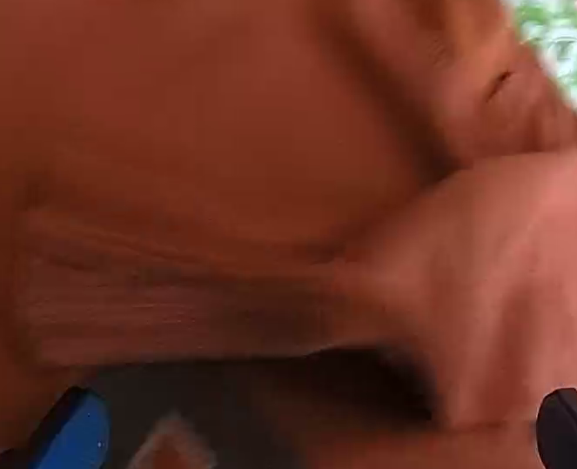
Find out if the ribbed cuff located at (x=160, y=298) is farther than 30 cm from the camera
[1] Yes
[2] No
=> [2] No
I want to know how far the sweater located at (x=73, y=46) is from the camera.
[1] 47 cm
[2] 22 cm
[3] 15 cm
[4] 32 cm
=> [3] 15 cm
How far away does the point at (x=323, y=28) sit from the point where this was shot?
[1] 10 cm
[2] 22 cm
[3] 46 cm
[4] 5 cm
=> [2] 22 cm
